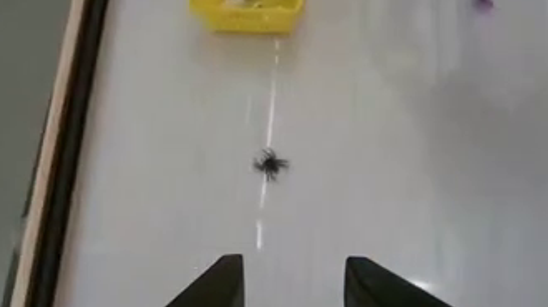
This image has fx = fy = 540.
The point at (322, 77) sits 22 in from the camera.
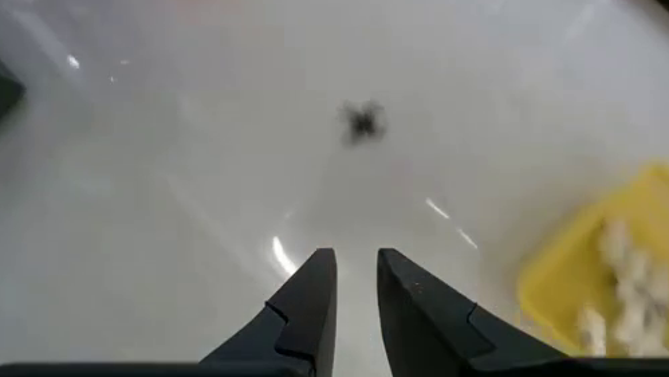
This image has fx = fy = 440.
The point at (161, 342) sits 12 in from the camera.
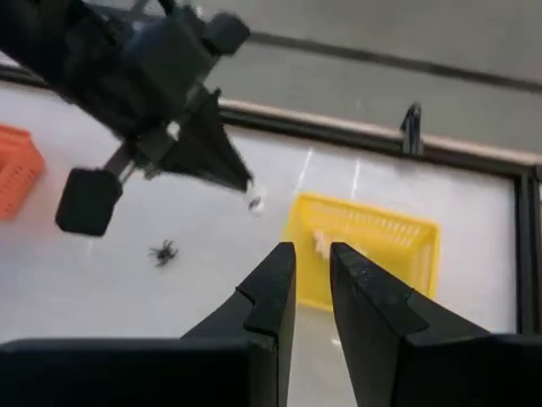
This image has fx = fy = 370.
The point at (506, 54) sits 67 in from the camera.
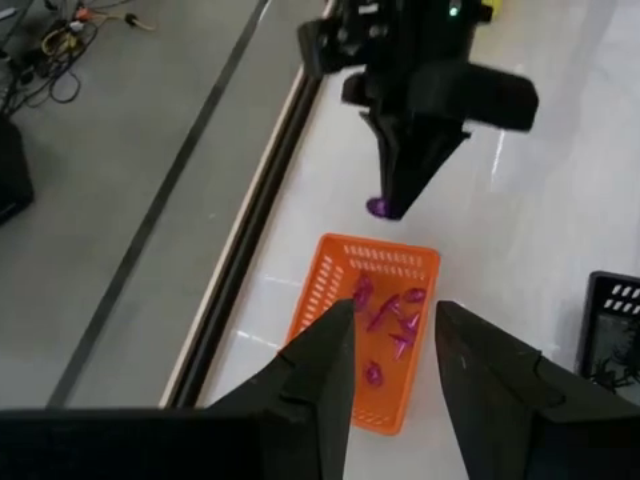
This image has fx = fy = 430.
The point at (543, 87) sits 18 in from the camera.
